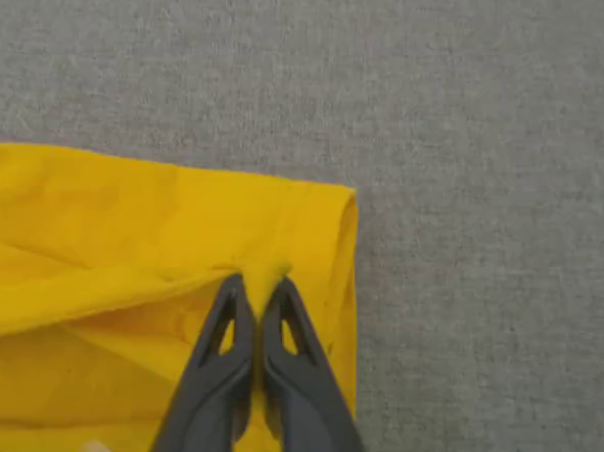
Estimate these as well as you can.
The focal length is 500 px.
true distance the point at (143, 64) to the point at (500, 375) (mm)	156
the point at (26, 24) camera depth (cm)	18.8
